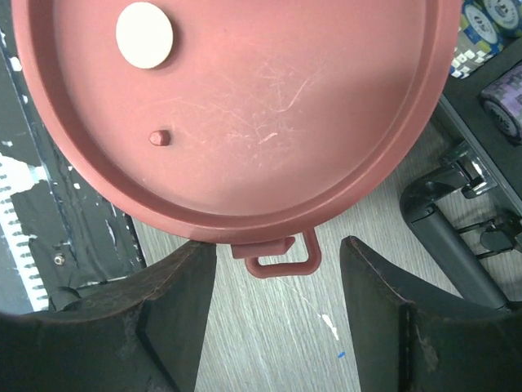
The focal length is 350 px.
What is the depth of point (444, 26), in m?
0.105
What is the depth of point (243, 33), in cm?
11.7
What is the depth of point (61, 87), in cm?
12.7
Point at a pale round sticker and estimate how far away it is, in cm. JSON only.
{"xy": [144, 28], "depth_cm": 11.8}
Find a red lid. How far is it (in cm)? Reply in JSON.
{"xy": [233, 142], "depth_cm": 12.5}
